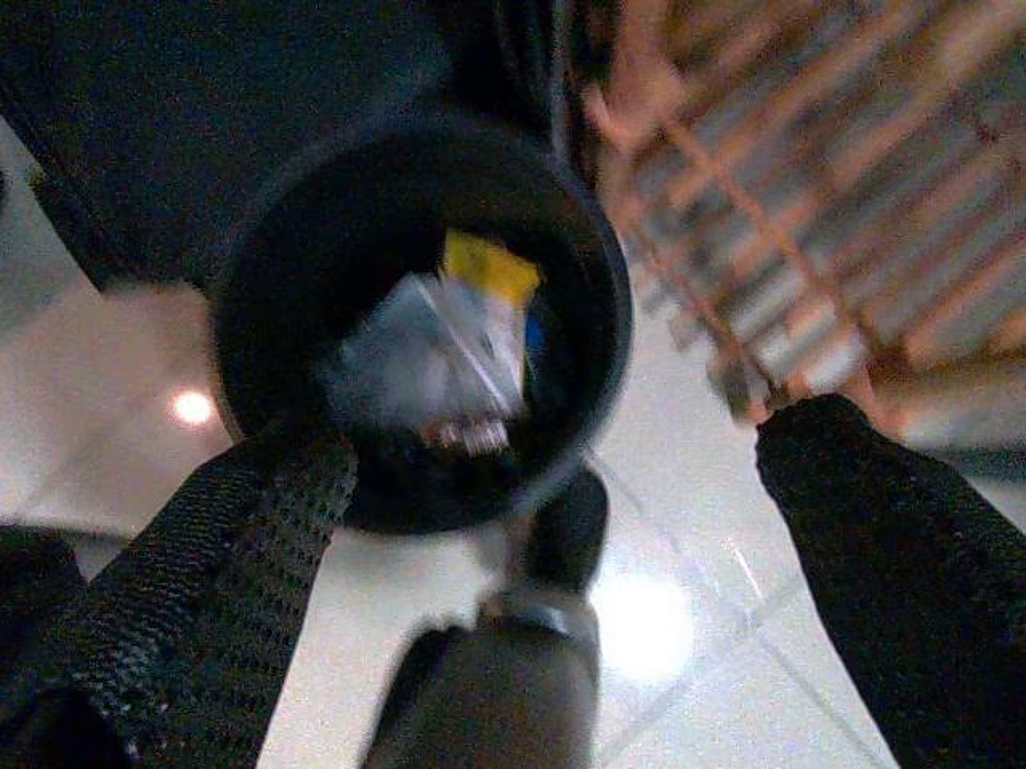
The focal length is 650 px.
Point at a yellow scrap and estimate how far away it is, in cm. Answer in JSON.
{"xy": [494, 269], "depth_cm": 46.1}
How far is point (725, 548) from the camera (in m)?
0.590
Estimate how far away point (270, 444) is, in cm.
8.5
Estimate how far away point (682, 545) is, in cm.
59.9
